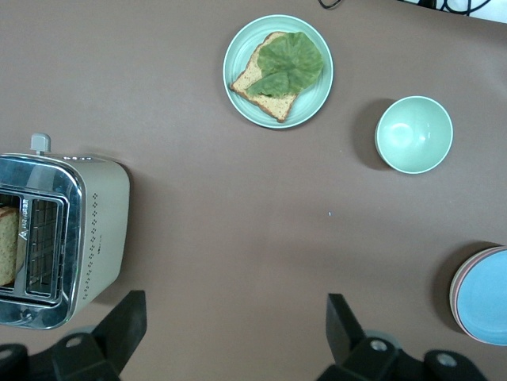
Measured sideways from the fingers, the position of the toaster located at (69,200) is 25cm to the left.
Looking down the gripper's axis, the fingertips are behind the toaster located at (69,200) by 26cm.
For pointing at the toaster located at (69,200), the required shift in the wrist image is up.
